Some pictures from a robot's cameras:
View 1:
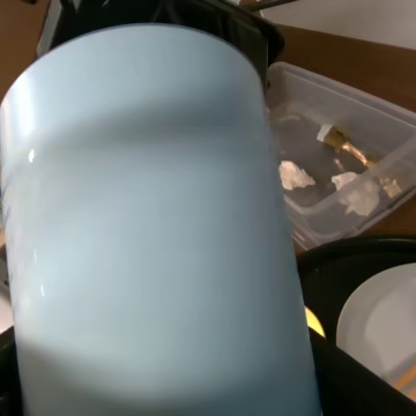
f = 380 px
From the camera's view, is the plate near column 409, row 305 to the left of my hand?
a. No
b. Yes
a
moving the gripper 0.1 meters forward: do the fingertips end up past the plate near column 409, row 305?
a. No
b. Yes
a
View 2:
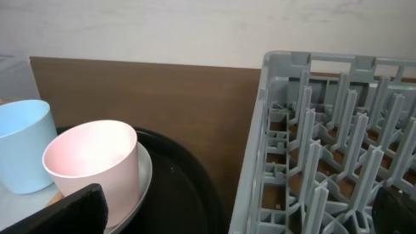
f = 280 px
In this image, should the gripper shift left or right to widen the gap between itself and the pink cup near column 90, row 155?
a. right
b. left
a
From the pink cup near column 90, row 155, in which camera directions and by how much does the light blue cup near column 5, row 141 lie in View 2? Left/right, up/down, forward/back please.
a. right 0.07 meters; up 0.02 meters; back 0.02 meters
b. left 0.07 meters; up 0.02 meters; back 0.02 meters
b
